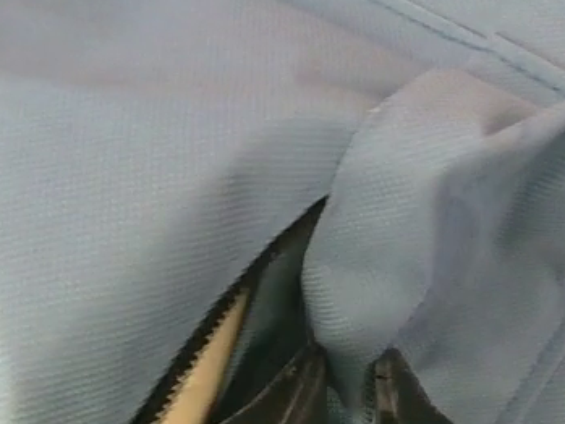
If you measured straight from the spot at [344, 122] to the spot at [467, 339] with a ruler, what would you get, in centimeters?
5.0cm.
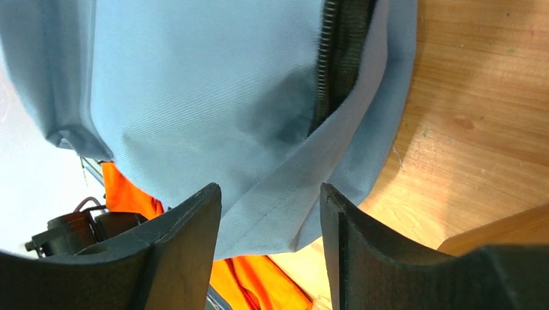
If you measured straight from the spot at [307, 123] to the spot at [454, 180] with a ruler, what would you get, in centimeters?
9.1cm.
